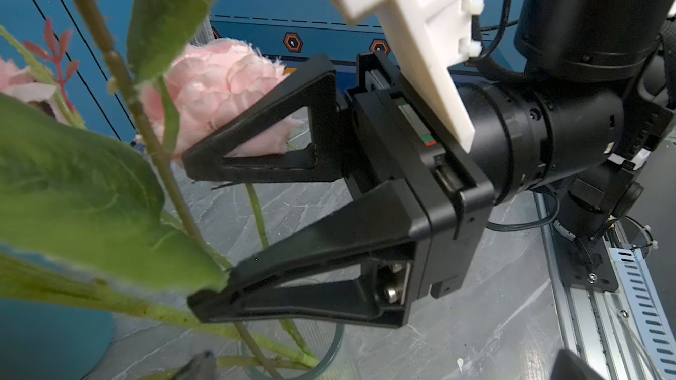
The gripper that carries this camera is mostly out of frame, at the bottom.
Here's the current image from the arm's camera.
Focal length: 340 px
[request] left or right of the jaws: the blue vase
Answer in a sentence.
[reply] Aligning the TCP with the blue vase requires a shift to the left.
[request] How far above or below the gripper's pointing line is the pink flower at column 220, row 76 in the wrist camera image in centimetres? Answer in a sentence.
[reply] For the arm to point straight at the pink flower at column 220, row 76, its up/down shift in the gripper's own frame is 5.6 centimeters up.
[request] what is distance of the blue vase to the camera
I need it in centimetres. Answer in a sentence.
[reply] From the lens, the blue vase is about 33.0 centimeters away.
[request] Question for the scene: gripper goes 7.3 centimeters ahead in its facing direction — is the pink flower at column 220, row 76 still beyond it? Answer yes or no.
[reply] Yes
